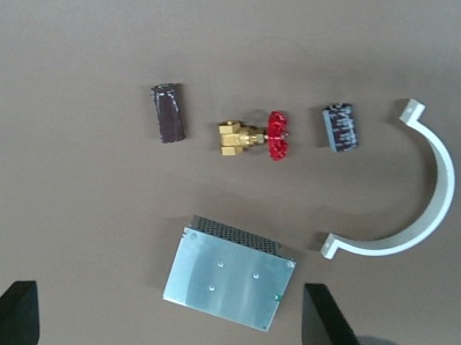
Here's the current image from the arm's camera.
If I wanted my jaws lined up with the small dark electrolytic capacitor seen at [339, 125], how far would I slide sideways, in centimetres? Right: 15.7 cm.
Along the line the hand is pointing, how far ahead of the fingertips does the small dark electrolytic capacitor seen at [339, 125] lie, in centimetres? 30.8 cm.
